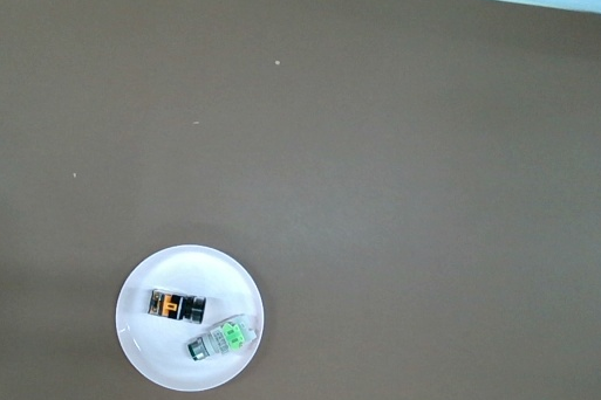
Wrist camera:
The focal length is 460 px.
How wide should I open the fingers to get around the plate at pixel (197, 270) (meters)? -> Around 0.182 m
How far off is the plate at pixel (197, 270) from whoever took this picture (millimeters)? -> Around 572 mm
